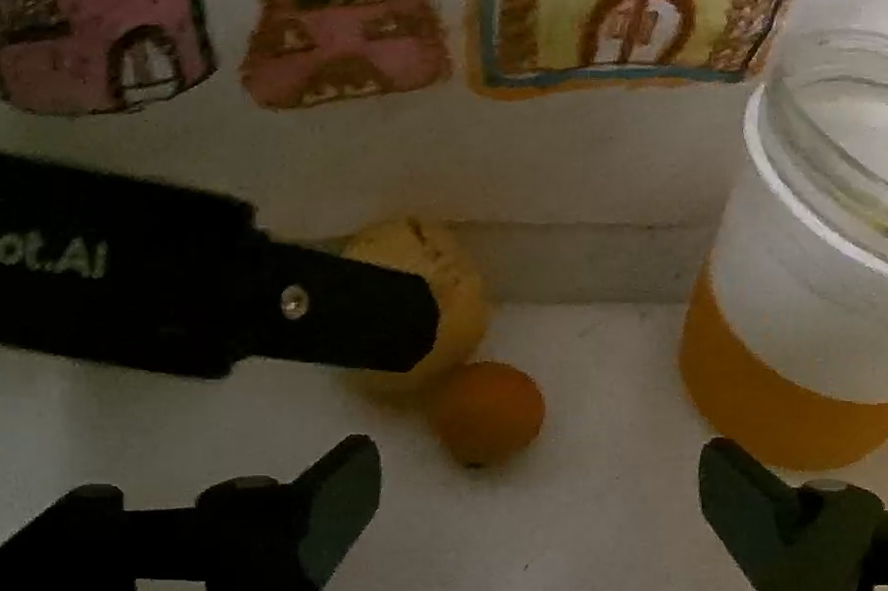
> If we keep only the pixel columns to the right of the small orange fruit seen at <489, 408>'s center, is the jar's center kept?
Yes
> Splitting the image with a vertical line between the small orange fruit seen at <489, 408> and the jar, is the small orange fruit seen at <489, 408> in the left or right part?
Left
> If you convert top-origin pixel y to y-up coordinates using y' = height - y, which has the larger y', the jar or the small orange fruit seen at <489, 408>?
The jar
